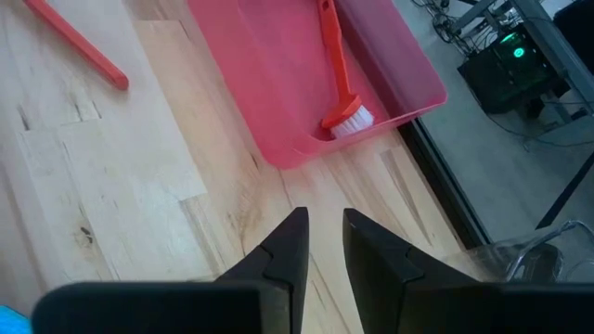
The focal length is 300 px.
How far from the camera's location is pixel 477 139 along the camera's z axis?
2118 millimetres

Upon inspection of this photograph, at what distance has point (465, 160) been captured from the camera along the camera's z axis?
194.3cm

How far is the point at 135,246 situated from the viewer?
180 millimetres

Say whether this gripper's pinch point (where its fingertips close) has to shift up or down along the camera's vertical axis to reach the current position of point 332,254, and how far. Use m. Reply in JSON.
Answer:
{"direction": "down", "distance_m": 0.053}

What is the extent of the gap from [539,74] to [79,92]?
8.721ft

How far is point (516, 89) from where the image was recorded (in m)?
2.17

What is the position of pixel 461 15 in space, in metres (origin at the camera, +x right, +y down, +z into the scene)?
(1.465, -1.357, 2.673)

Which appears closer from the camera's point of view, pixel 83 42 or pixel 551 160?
pixel 83 42

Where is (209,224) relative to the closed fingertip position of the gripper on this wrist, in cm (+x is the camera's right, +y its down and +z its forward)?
(-7.0, 2.0, 9.7)

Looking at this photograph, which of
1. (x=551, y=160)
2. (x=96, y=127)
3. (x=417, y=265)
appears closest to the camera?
(x=417, y=265)

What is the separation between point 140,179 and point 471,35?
3.14 metres

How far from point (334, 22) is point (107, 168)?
0.28m

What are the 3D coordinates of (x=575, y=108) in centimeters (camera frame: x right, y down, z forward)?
(216.8, -46.4, 233.8)

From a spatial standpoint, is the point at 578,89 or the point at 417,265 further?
the point at 578,89

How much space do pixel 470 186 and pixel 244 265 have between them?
2092 mm

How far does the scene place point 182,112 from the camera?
227 millimetres

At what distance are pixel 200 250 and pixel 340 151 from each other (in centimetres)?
15.7

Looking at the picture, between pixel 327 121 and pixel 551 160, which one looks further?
pixel 551 160

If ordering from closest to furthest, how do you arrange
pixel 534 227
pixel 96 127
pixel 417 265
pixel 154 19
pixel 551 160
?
pixel 417 265, pixel 96 127, pixel 154 19, pixel 534 227, pixel 551 160

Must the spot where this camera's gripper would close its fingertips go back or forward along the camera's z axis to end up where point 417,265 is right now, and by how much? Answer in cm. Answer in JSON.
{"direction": "back", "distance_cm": 4.4}

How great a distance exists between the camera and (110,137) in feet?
0.64

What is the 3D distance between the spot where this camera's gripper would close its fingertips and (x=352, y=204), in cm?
17.2

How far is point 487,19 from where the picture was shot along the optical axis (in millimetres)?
2473

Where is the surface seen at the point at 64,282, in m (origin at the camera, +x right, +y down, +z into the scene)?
(-0.122, 0.060, 0.158)

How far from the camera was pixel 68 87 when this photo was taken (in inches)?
7.67

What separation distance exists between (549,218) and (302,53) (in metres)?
2.57

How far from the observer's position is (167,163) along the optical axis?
207 millimetres
